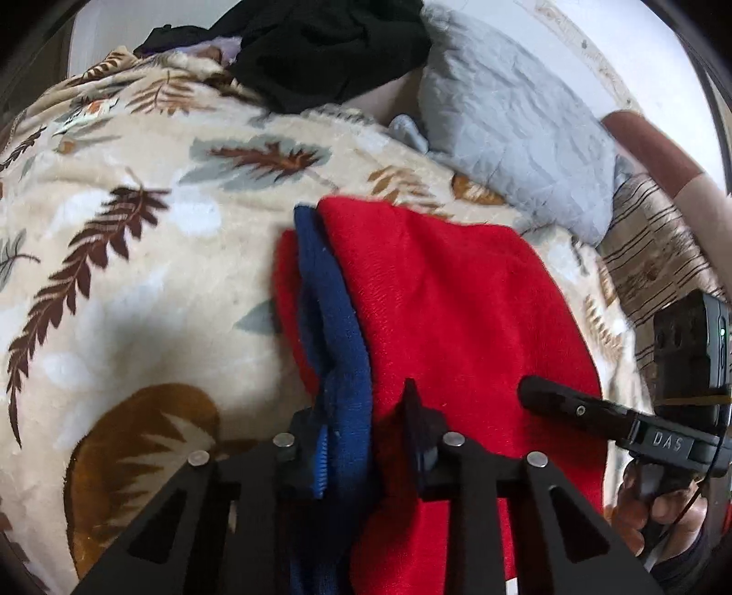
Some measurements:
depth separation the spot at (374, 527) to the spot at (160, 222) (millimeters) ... 72
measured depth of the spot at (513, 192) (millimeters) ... 385
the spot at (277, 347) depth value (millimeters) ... 152
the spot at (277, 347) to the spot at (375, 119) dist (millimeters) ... 466
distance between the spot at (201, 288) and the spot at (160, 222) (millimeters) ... 71
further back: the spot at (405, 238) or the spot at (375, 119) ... spot at (375, 119)
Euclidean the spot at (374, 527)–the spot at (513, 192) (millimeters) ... 477
